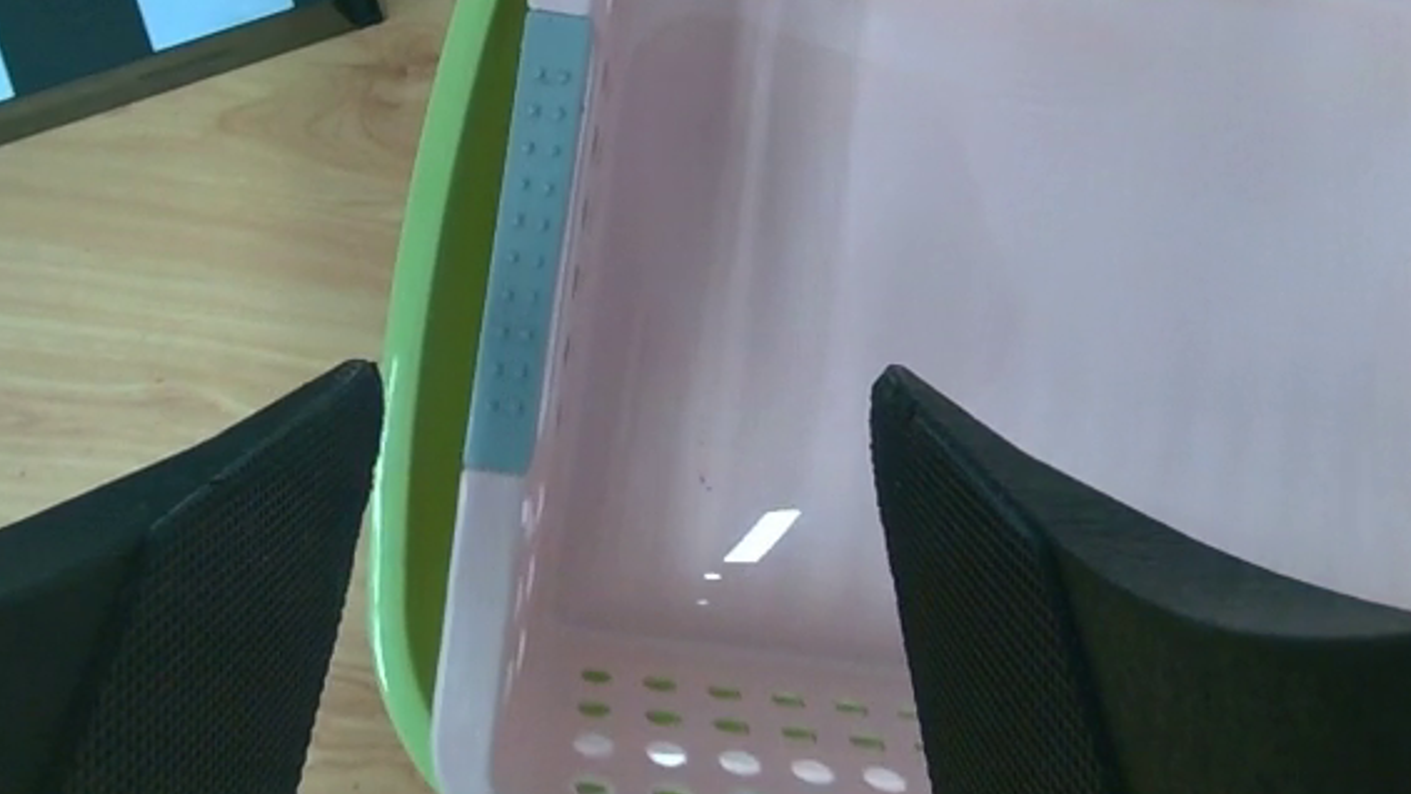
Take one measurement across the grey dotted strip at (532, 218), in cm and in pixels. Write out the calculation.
Physical size: about 7.8 cm
Opposite edges: (496, 470), (562, 15)
Size in the image = sqrt((562 - 496)^2 + (470 - 15)^2) = 460 px
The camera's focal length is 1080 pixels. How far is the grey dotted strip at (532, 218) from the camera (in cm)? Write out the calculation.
Depth = focal length * physical size / size in the image = 1080 * 7.8 / 460 = 18.3 cm
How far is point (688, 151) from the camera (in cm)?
26.8
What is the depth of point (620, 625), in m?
0.268
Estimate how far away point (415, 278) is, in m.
0.227
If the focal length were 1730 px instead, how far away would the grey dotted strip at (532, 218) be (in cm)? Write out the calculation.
Depth = focal length * physical size / size in the image = 1730 * 7.8 / 460 = 29.3 cm
